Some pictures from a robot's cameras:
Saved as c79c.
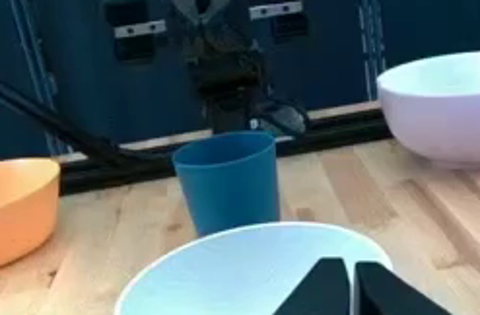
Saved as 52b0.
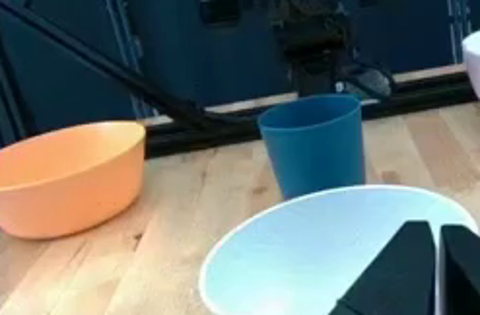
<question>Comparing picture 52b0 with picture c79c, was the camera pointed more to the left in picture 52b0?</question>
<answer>yes</answer>
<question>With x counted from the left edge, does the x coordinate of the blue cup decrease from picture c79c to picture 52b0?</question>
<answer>no</answer>
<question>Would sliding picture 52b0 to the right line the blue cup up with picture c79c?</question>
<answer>no</answer>
